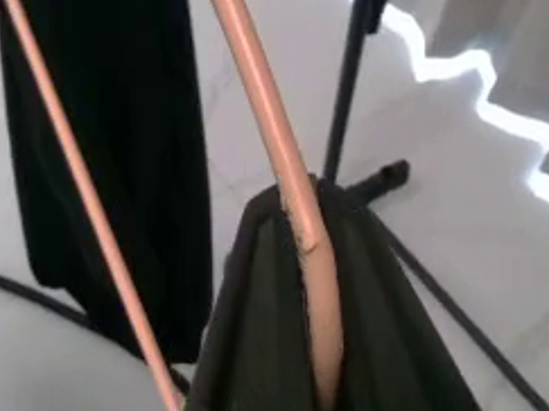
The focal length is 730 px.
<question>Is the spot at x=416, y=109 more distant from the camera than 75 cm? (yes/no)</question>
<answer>Yes.</answer>
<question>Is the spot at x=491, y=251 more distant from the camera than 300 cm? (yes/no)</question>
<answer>No.</answer>
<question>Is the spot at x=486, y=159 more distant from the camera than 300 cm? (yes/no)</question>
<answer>No.</answer>
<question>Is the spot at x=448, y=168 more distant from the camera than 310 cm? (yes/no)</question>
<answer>No.</answer>
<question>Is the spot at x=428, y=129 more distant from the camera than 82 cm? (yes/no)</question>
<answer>Yes.</answer>
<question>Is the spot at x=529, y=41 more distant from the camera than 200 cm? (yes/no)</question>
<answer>No.</answer>
